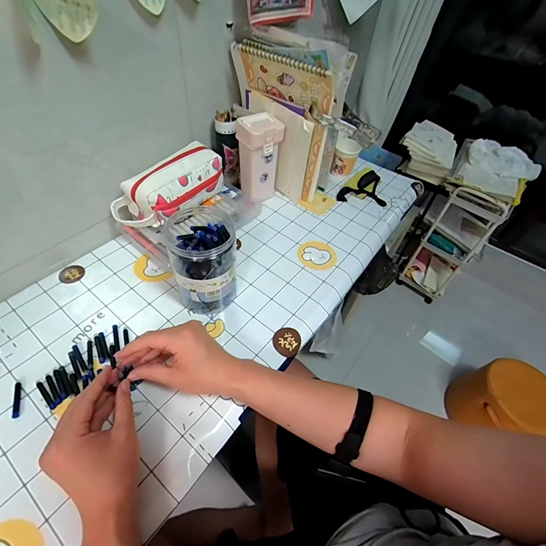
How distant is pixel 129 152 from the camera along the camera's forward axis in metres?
0.534

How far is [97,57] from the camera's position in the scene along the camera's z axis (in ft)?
1.377

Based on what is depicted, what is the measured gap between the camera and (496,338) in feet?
4.997

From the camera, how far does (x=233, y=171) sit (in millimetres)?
700

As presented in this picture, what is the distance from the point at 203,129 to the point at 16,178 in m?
0.352

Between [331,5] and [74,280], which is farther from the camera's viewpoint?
[331,5]

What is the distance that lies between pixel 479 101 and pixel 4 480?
7.133 ft

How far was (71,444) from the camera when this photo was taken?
0.971 feet

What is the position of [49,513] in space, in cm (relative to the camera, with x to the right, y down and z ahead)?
(-24.6, 26.4, 32.6)

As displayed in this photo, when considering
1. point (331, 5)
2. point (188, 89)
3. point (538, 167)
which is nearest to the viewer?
point (188, 89)

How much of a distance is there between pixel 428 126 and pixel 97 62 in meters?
1.281

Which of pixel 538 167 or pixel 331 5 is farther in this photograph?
pixel 538 167

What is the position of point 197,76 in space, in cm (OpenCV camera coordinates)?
(-14.4, -37.3, 56.3)

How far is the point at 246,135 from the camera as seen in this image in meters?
0.578

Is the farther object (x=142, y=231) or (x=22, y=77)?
(x=142, y=231)

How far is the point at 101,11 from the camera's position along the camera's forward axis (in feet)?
1.291

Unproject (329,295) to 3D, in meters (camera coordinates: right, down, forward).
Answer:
(0.106, 0.043, 0.555)

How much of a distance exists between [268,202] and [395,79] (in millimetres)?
1038

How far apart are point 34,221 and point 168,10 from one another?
387 mm

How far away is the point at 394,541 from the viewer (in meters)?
0.369

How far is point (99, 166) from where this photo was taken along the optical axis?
19.86 inches

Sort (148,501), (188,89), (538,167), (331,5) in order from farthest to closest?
(538,167)
(331,5)
(188,89)
(148,501)

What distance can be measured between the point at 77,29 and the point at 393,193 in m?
0.699
